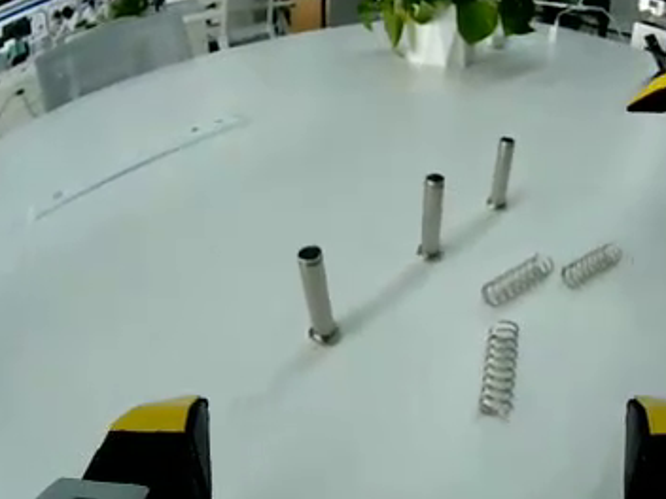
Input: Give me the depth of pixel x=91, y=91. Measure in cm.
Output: Approx. 85.0 cm
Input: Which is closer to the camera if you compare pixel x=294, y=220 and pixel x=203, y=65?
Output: Pixel x=294, y=220
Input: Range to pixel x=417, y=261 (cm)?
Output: Approx. 25.4 cm
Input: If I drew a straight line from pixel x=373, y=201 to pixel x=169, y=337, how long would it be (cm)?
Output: Approx. 18.4 cm
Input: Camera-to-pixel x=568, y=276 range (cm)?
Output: Approx. 21.7 cm
